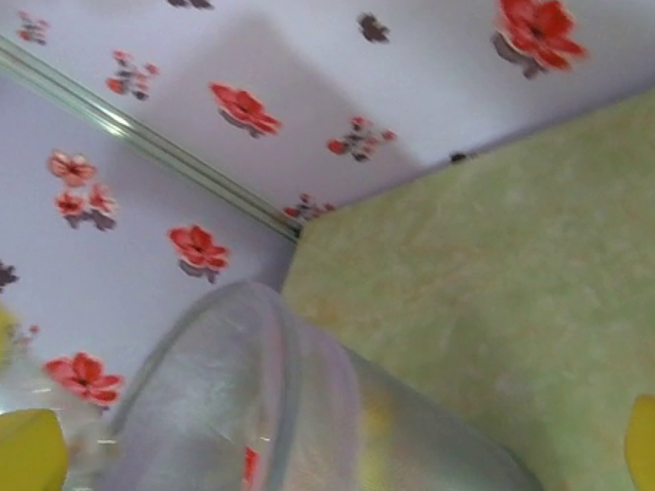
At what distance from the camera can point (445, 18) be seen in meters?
0.584

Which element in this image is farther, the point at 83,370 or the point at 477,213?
the point at 83,370

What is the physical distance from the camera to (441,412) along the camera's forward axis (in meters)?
0.410

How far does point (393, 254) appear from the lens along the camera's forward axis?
77.4cm

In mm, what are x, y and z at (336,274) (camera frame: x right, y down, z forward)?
(15, 43, 862)

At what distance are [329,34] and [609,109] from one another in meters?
0.322

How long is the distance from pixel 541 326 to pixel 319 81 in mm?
406

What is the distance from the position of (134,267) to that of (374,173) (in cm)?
40.9

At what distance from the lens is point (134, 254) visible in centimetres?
90.7

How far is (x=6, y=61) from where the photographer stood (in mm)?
822

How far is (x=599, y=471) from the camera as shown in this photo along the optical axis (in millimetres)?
433

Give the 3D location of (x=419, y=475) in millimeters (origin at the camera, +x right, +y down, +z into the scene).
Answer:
(54, 135, 339)

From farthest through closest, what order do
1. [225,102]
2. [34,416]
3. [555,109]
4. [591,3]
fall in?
[225,102] > [555,109] > [591,3] > [34,416]

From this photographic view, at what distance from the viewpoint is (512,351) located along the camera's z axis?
0.546 metres

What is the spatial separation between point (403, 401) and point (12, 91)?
0.781 meters

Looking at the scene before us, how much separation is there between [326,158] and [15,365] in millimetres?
674

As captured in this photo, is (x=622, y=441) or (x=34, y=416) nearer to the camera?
(x=34, y=416)

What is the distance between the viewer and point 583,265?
1.732ft

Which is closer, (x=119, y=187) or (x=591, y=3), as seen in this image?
(x=591, y=3)

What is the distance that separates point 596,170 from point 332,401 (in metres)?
0.411

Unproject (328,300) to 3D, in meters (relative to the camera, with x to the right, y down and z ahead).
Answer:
(0.001, 0.081, 0.847)

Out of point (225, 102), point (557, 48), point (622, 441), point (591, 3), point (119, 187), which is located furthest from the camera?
point (119, 187)

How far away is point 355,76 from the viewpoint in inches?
27.38
